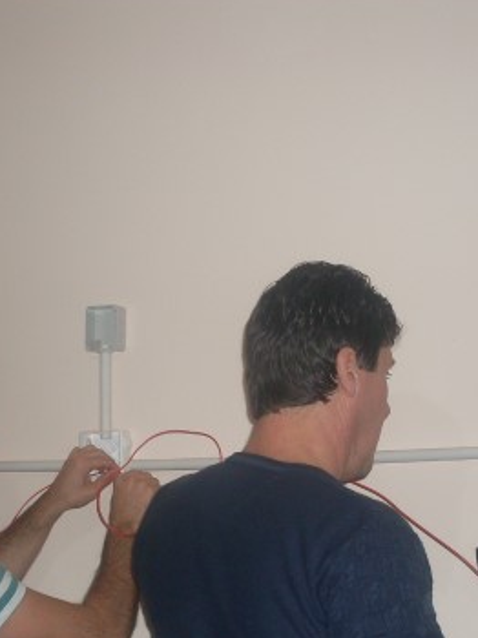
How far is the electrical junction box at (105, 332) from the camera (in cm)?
250.4
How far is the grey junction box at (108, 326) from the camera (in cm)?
250.4
